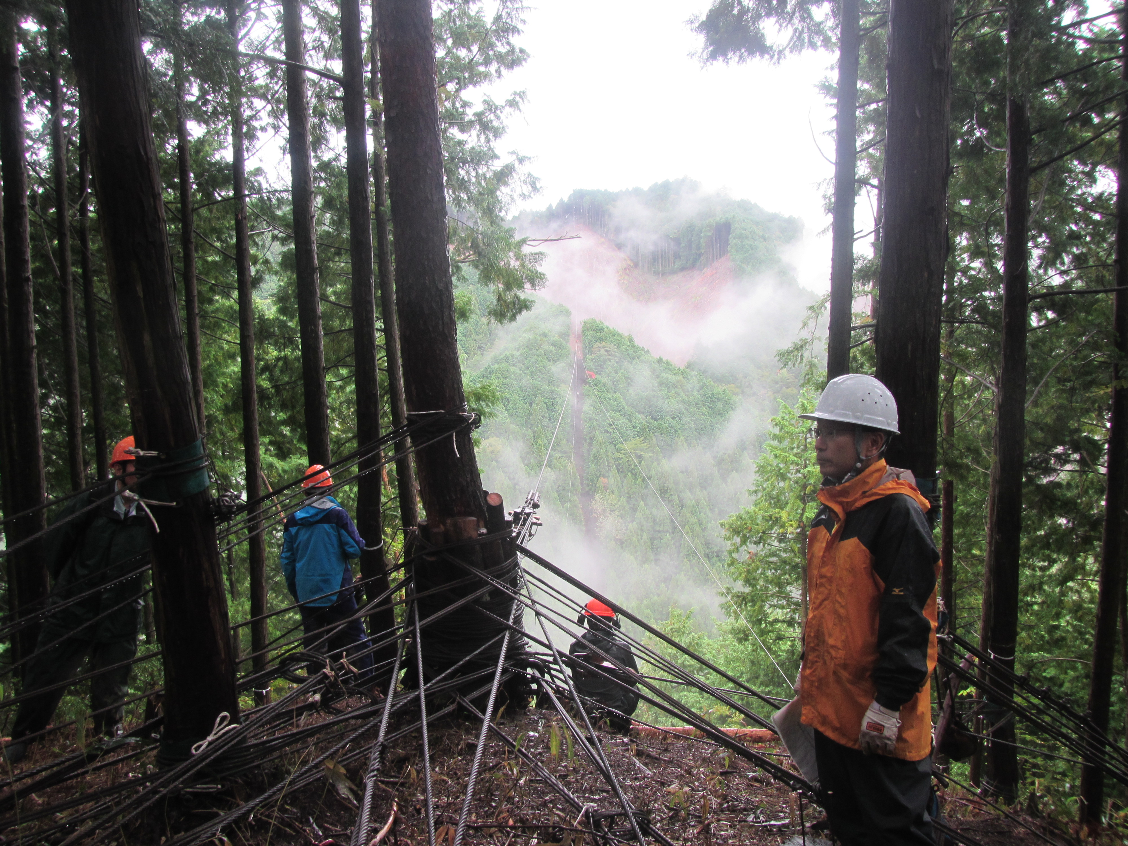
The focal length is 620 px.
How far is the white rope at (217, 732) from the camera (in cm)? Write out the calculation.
Edges: (191, 754), (235, 723)
True size ≈ 21.9 cm
Size in pixels = √((235 - 191)² + (754 - 723)²) = 54 px
Depth = focal length · true size / size in pixels = 620 · 21.9 / 54 = 251.4 cm
